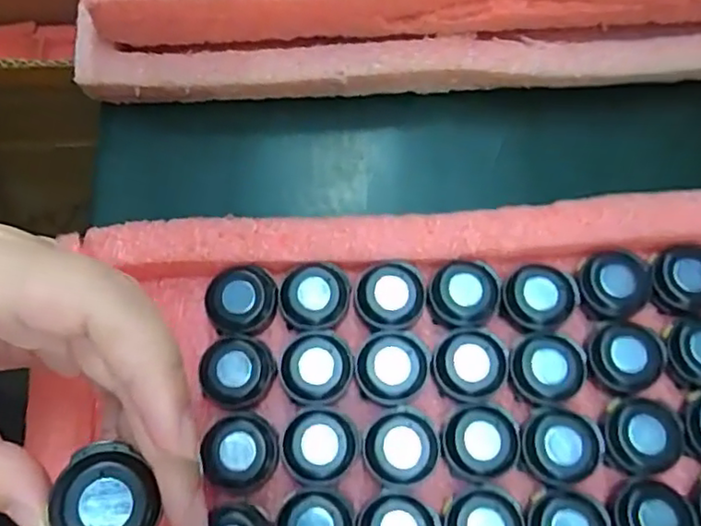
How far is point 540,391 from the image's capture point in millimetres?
250

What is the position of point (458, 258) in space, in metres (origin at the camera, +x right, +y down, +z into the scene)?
(0.046, -0.001, 0.270)

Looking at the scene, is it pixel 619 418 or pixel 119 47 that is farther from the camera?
pixel 119 47

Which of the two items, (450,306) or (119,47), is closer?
(450,306)

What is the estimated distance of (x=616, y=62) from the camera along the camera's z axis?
1.030ft

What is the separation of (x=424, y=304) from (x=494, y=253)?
0.120 ft

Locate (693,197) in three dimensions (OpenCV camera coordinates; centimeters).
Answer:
(14.5, -2.7, 27.8)

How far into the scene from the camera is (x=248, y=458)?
9.24 inches

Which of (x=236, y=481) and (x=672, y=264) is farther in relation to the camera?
(x=672, y=264)

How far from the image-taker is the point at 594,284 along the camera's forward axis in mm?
266

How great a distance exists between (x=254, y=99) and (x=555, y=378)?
0.659 ft

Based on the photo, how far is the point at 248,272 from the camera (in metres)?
0.264

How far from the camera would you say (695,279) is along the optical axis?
0.270 metres

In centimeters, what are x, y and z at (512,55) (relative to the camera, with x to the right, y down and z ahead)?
(7.8, -10.0, 31.8)

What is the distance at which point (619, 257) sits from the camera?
0.898 ft

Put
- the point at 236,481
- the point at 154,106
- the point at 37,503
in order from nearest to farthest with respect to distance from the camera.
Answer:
1. the point at 37,503
2. the point at 236,481
3. the point at 154,106

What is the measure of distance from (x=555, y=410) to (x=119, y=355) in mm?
173

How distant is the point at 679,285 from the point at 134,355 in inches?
8.81

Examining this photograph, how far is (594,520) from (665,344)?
0.259 feet

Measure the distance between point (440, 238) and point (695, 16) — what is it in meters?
0.173

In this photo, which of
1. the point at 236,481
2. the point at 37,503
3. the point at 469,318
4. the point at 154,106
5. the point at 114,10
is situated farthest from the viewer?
the point at 154,106

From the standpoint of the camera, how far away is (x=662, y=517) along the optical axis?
0.768 ft

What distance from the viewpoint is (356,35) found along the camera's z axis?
12.44 inches
